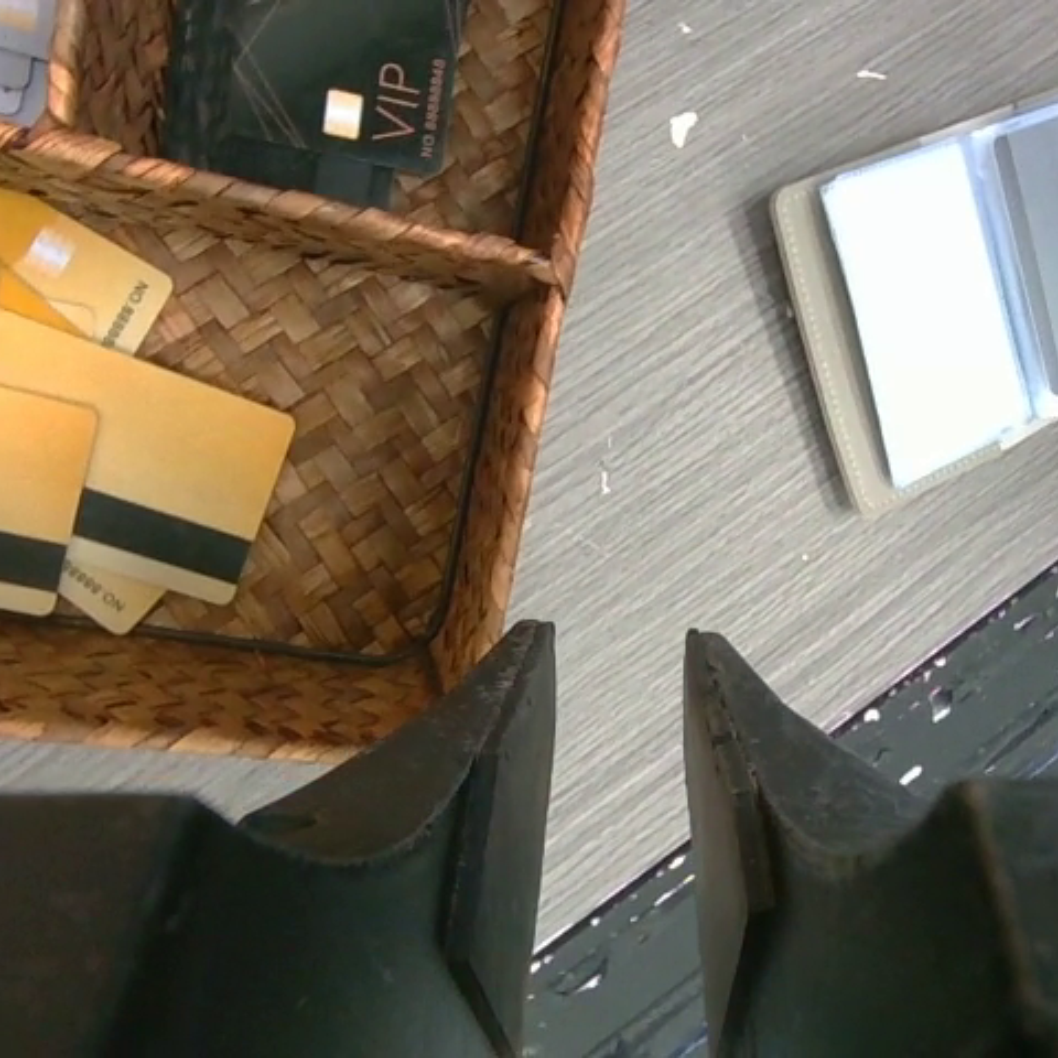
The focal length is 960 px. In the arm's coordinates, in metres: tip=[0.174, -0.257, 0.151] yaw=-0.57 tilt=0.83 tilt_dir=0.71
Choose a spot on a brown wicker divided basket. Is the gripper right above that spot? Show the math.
Brown wicker divided basket: at (366, 318)
Spot straight below the gripper: (481, 556)
Error right in the image ~ -0.030 m
Error up in the image ~ 0.066 m
Image right, in the arm's axes = (cos(yaw), sin(yaw)) = (cos(-0.57), sin(-0.57)) = (0.842, -0.540)
Image up, in the arm's axes = (-sin(yaw), cos(yaw)) = (0.540, 0.842)
Move = error right * image right + error up * image up = -0.030 * (0.842, -0.540) + 0.066 * (0.540, 0.842) = (0.010, 0.072) m
Target = tip + move = (0.174, -0.257) + (0.010, 0.072) = (0.184, -0.185) m
Length of the move = sqrt(0.010**2 + 0.072**2) = 0.073 m
Lined up (within 0.02 m)? 0.073 >= 0.02, so no
